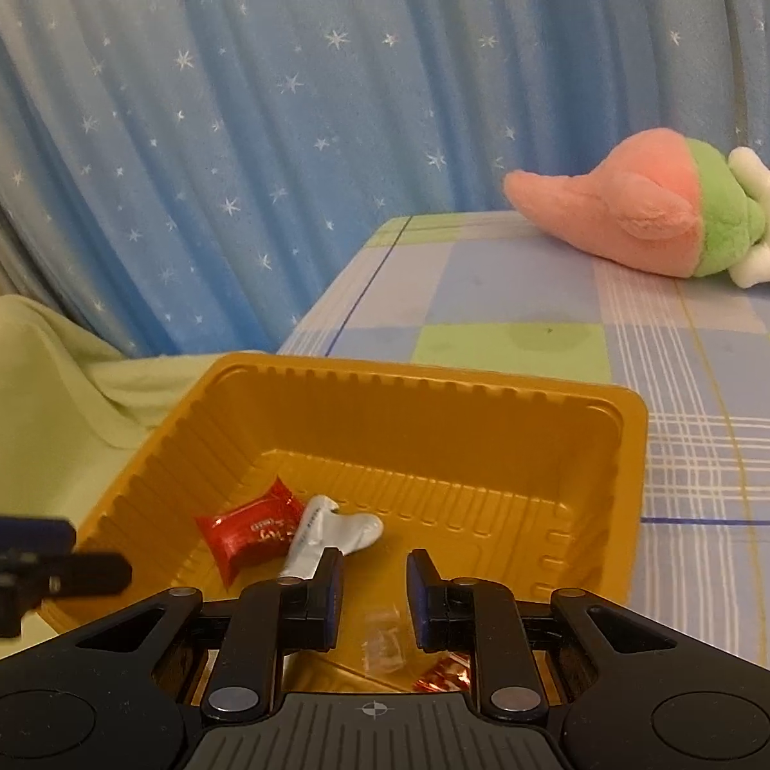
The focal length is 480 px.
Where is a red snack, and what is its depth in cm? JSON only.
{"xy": [255, 532], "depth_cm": 25.6}
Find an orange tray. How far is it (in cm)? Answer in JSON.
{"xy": [516, 477], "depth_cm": 25.6}
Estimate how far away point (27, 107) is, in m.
0.61
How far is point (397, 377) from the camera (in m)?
0.26
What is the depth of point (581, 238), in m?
0.39
